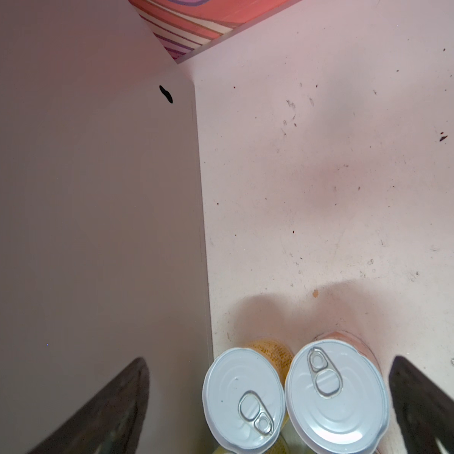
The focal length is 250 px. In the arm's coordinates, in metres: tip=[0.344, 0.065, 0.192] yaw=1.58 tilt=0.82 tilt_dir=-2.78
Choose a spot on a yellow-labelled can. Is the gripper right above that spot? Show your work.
Yellow-labelled can: pixel (242, 401)
Spot straight below the gripper: (323, 331)
Offset right in the picture ≈ -0.063 m
Offset up in the picture ≈ -0.048 m
Picture right, in the arm's axes = (cos(yaw), sin(yaw)) = (cos(1.58), sin(1.58)) = (-0.009, 1.000)
Picture up, in the arm's axes = (-sin(yaw), cos(yaw)) = (-1.000, -0.009)
Move = offset right × picture right + offset up × picture up = -0.063 × (-0.009, 1.000) + (-0.048) × (-1.000, -0.009) = (0.049, -0.063) m
Target = tip + move = (0.344, 0.065) + (0.049, -0.063) = (0.393, 0.002) m
Distance to move = √(0.049² + (-0.063)²) = 0.080 m
Lined up (within 0.02 m)? 0.080 ≥ 0.02, so no
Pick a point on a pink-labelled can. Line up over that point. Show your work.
Pink-labelled can: pixel (337, 397)
Spot straight below the gripper: (323, 331)
Offset right in the picture ≈ 0.014 m
Offset up in the picture ≈ -0.039 m
Picture right, in the arm's axes = (cos(yaw), sin(yaw)) = (cos(1.58), sin(1.58)) = (-0.009, 1.000)
Picture up, in the arm's axes = (-sin(yaw), cos(yaw)) = (-1.000, -0.009)
Move = offset right × picture right + offset up × picture up = 0.014 × (-0.009, 1.000) + (-0.039) × (-1.000, -0.009) = (0.039, 0.014) m
Target = tip + move = (0.344, 0.065) + (0.039, 0.014) = (0.383, 0.079) m
Distance to move = √(0.039² + 0.014²) = 0.041 m
Already lined up (within 0.02 m)? 0.041 ≥ 0.02, so no
